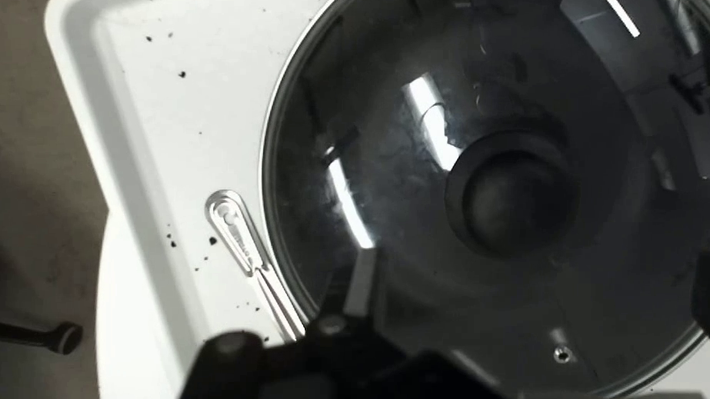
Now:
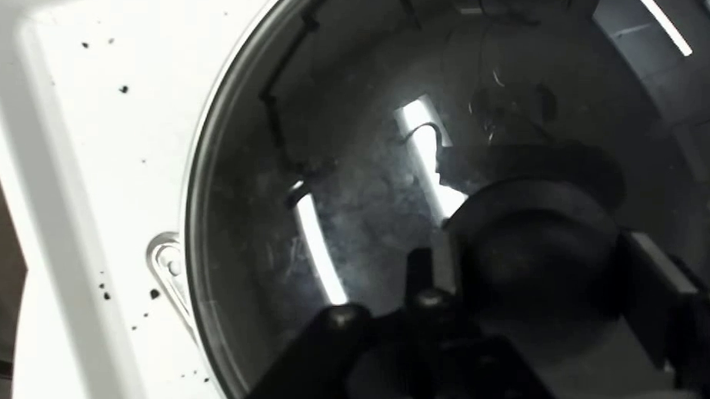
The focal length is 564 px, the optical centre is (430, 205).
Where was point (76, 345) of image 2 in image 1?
[153, 282]
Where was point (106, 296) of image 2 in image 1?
[173, 244]
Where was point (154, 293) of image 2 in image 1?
[212, 240]
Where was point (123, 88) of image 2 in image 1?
[181, 74]
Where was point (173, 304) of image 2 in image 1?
[228, 248]
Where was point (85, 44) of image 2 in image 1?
[148, 38]
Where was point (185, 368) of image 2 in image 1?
[239, 300]
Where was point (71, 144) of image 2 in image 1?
[140, 121]
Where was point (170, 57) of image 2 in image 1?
[219, 47]
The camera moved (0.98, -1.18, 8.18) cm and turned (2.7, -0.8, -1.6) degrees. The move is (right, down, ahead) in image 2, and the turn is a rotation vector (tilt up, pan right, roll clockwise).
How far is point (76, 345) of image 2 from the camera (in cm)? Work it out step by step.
In image 1: (153, 282)
Lens distortion: small
With the camera's turn undone = (153, 282) rotated by (-2.7, 0.8, 1.6) degrees = (158, 301)
Disparity in x = 158 - 76 = 82 px
Pixels from centre = 158 - 430 = -272 px
Depth = (focal length · move right - pixels from centre · move ahead) / disparity = (564 · 0.98 - (-272) · 8.18) / 82 = (552.72 - (-2224.96)) / 82 = 2777.68 / 82 = 33.9 cm
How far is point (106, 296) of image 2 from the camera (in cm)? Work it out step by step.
In image 1: (173, 244)
Lens distortion: small
With the camera's turn undone = (173, 244) rotated by (-2.7, 0.8, 1.6) degrees = (180, 263)
Disparity in x = 180 - 106 = 74 px
Pixels from centre = 180 - 430 = -250 px
Depth = (focal length · move right - pixels from centre · move ahead) / disparity = (564 · 0.98 - (-250) · 8.18) / 74 = (552.72 - (-2045)) / 74 = 2597.72 / 74 = 35.1 cm
